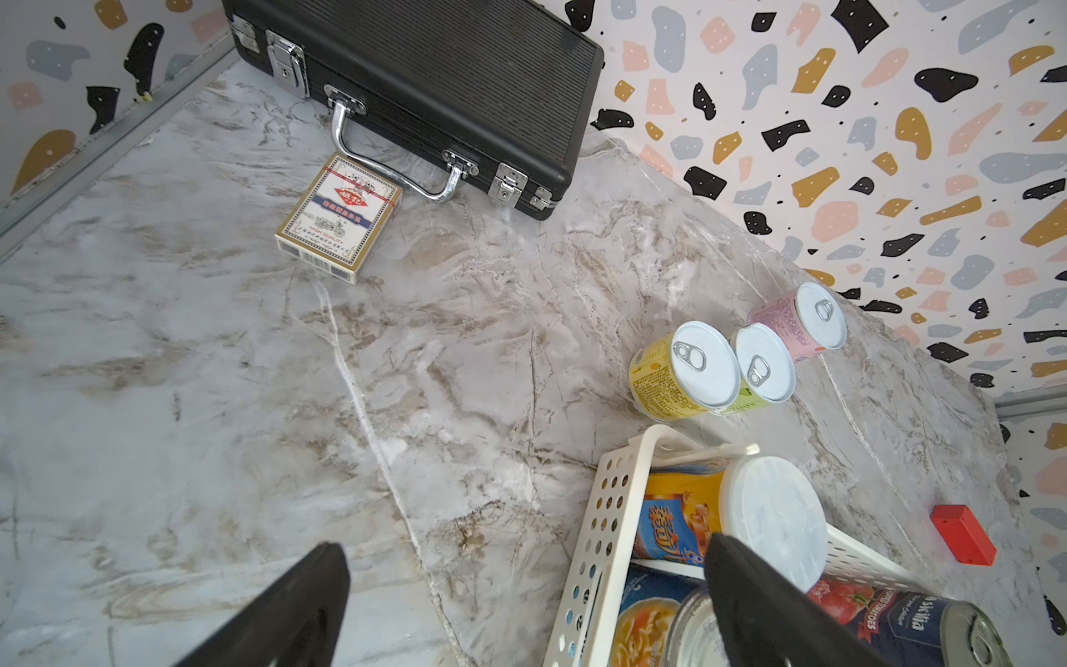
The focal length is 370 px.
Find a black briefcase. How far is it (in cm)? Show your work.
Position in the image: (468, 79)
Edges: (244, 58), (587, 119)
Apparent size = √((587 − 244)² + (119 − 58)²) = 348 px
True size ≈ 30.0 cm
Depth = focal length × true size / apparent size = 370 × 30.0 / 348 = 31.9 cm
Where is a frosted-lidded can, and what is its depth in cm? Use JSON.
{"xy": [806, 318], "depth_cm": 40.1}
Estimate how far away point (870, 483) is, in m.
0.447
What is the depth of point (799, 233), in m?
0.532
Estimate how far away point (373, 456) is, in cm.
26.4
